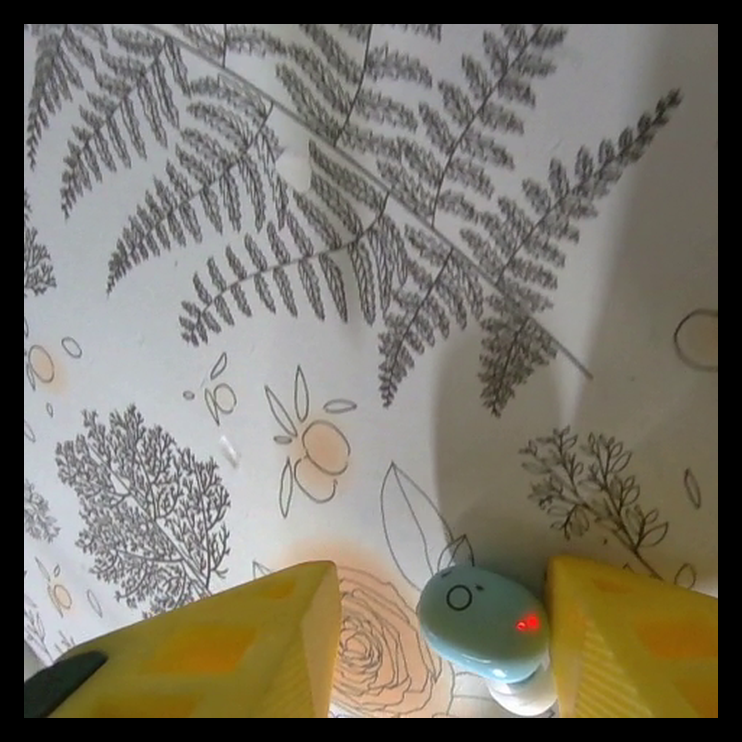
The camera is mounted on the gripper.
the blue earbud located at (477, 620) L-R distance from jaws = 0.5 cm right
